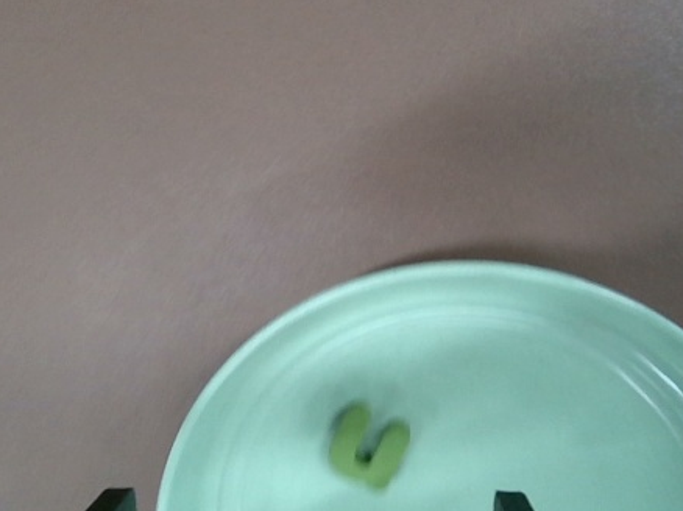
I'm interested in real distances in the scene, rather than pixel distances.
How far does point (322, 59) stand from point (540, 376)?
0.12m

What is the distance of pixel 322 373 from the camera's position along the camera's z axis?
20.0cm

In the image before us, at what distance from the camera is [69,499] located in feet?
0.74

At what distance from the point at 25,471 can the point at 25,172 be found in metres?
0.11

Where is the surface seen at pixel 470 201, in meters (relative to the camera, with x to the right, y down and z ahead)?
(0.041, -0.017, 0.194)

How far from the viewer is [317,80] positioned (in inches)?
7.82

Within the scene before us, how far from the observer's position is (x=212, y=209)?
0.21 metres

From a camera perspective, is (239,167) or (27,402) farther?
(27,402)

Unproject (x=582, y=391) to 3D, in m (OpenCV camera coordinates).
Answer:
(0.077, 0.044, 0.189)

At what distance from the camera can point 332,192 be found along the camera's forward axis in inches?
7.90

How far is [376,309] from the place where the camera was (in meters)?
0.19

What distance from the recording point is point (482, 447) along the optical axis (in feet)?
0.65

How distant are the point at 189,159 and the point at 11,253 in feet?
0.25

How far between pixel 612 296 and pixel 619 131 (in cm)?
5.6

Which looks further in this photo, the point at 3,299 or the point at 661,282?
the point at 3,299

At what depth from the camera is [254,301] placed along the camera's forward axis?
0.21 metres

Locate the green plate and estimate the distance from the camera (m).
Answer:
[598, 368], 0.186 m
